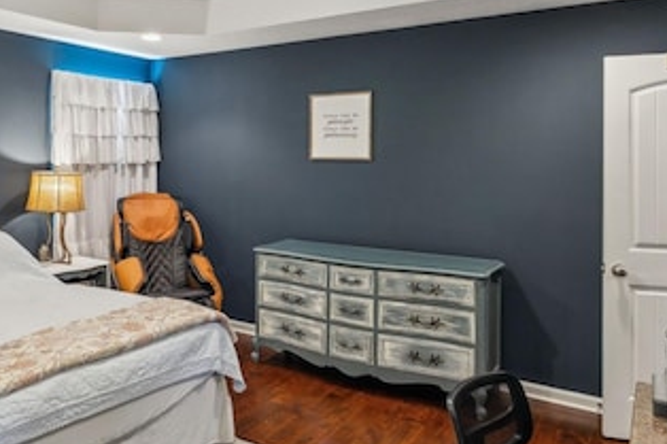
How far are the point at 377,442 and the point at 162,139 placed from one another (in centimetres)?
324

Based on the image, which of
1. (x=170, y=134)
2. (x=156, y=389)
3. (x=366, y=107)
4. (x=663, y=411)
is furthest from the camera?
(x=170, y=134)

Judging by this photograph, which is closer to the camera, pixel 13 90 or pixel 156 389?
pixel 156 389

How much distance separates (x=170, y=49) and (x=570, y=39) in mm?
2895

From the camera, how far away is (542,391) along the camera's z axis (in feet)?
13.2

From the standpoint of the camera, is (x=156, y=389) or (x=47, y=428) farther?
(x=156, y=389)

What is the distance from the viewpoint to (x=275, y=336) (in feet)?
14.1

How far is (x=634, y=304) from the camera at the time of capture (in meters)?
3.43

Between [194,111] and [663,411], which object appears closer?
[663,411]

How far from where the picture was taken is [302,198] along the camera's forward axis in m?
4.71

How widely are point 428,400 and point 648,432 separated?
214cm

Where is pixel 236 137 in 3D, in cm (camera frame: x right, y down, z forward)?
(-83, -71, 491)

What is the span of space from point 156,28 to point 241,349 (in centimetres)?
250

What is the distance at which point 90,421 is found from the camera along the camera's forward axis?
226 cm

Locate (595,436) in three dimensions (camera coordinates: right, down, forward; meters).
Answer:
(1.33, 1.11, 3.55)

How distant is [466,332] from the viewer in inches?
146

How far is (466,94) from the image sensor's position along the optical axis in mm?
4092

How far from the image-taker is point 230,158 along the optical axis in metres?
4.97

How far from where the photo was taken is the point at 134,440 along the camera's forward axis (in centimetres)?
251

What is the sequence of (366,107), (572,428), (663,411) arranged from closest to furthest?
(663,411), (572,428), (366,107)

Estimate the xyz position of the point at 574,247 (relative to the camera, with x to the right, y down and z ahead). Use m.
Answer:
(1.38, 0.13, 3.87)

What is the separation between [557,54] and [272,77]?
6.63ft

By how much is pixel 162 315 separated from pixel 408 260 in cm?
177
